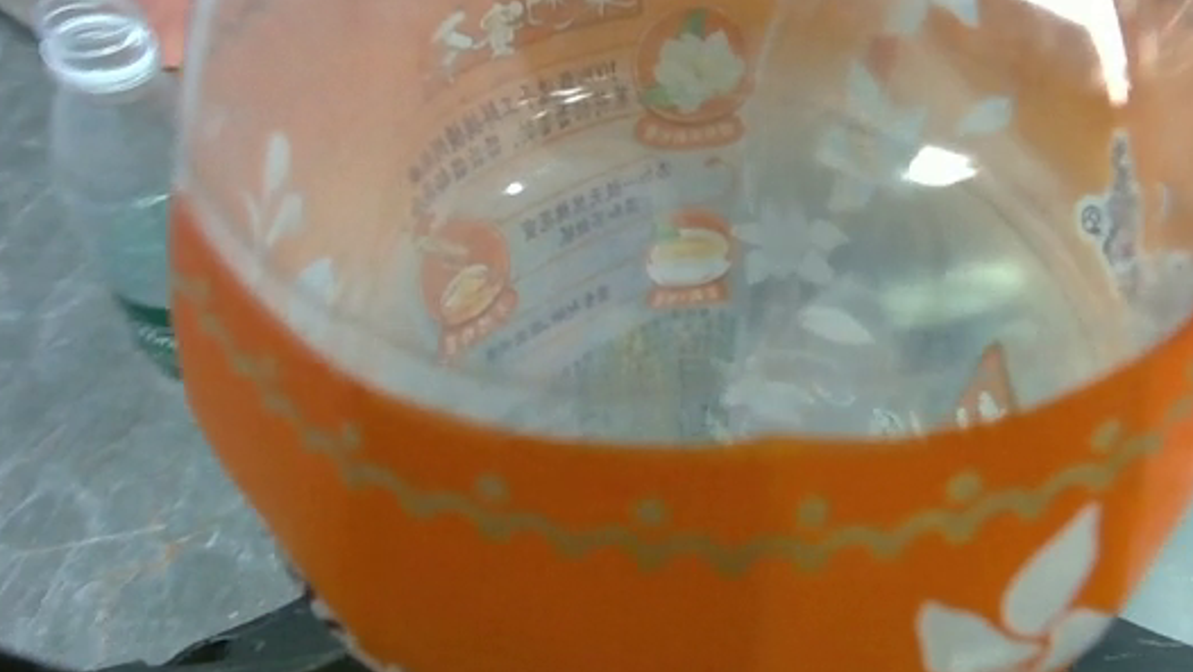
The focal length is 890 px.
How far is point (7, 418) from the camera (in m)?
0.430
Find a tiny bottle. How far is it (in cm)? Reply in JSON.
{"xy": [114, 112], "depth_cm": 29.7}
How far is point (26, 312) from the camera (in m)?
0.461
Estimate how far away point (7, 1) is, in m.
0.571
